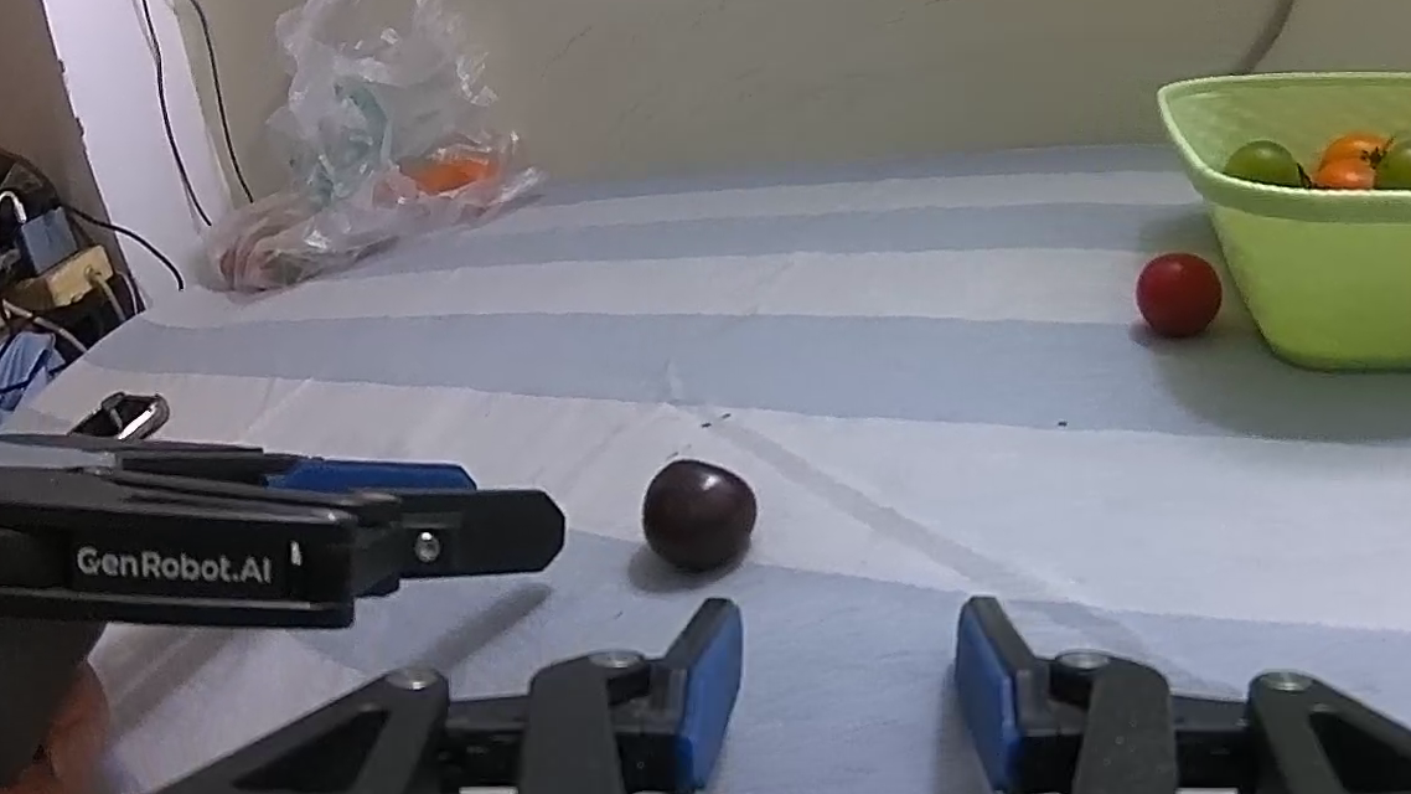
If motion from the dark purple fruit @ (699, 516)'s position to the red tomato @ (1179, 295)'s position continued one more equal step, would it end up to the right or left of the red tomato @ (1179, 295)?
right

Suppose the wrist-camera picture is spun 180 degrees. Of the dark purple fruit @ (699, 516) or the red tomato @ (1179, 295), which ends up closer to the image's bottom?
the red tomato

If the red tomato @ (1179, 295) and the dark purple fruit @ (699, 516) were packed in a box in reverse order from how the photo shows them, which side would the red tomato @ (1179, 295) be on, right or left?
left

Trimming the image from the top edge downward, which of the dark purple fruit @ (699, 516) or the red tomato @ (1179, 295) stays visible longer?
the dark purple fruit

